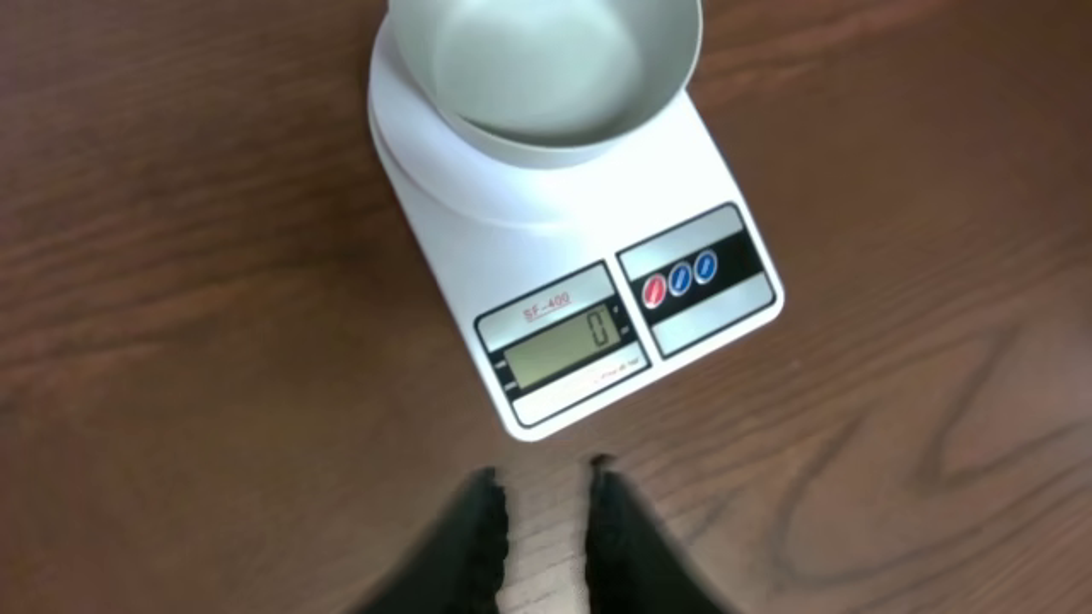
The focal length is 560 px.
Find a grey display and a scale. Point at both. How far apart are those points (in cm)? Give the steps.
Grey display: pixel (563, 341), depth ≈ 25.3 cm
Scale: pixel (563, 256), depth ≈ 25.5 cm
Gap in the image plane ≈ 3.9 cm
Depth gap = 25.5 − 25.3 = 0.2 cm
Total distance = √(gap in the image plane² + depth gap²) = √(3.9² + 0.2²) = 3.9 cm
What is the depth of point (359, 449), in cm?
25.1
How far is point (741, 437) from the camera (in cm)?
27.4
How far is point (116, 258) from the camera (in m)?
0.253
